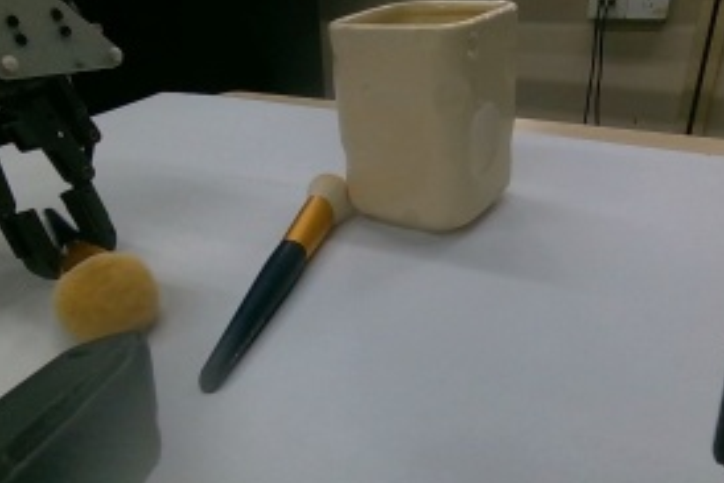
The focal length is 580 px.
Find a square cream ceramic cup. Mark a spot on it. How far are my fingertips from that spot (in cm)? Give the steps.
Where the fingertips would meet: at (427, 344), depth ≈ 11.2 cm
Square cream ceramic cup: at (424, 54), depth ≈ 26.5 cm
Forward = object depth - fingertip depth = 26.5 - 11.2 = 15.3 cm
Right of the fingertips ≈ 1.1 cm
Down from the fingertips ≈ -12.5 cm
Straight-line distance = √(forward² + right² + down²) = √(15.3² + 1.1² + (-12.5)²) = 19.8 cm
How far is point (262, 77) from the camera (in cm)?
141.1
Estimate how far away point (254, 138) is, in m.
0.504
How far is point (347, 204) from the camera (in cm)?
34.2
